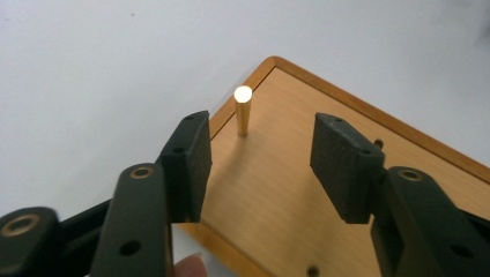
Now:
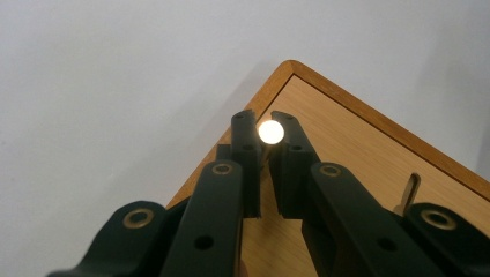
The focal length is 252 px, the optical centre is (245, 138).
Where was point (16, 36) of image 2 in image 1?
[76, 60]
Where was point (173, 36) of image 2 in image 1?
[183, 49]
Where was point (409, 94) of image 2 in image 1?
[390, 77]
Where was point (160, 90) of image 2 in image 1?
[171, 88]
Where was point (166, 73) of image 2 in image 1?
[176, 75]
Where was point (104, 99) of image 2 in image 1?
[131, 97]
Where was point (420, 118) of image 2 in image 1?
[401, 97]
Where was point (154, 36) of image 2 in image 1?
[168, 51]
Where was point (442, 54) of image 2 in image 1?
[424, 42]
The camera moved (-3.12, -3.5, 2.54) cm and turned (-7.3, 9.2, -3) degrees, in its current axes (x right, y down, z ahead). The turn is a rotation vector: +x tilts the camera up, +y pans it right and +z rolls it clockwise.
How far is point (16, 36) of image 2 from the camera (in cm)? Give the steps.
Match in image 1: (76, 60)
Lens distortion: small
Corrected for the turn = (76, 60) rotated by (7.3, -9.2, 3) degrees = (3, -3)
Shift in y = -3 - 36 = -39 px
Pixels from centre = -3 - 138 = -141 px
Depth = (focal length × move down - pixels from centre × move ahead) / shift = (252 × (-3.5) - (-141) × 2.54) / (-39) = (-882 - (-358.14)) / (-39) = -523.86 / (-39) = 13.4 cm
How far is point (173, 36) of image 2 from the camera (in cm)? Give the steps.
Match in image 1: (183, 49)
Lens distortion: small
Corrected for the turn = (183, 49) rotated by (7.3, -9.2, 3) degrees = (139, 0)
Shift in y = 0 - 36 = -36 px
Pixels from centre = 0 - 138 = -138 px
Depth = (focal length × move down - pixels from centre × move ahead) / shift = (252 × (-3.5) - (-138) × 2.54) / (-36) = (-882 - (-350.52)) / (-36) = -531.48 / (-36) = 14.8 cm
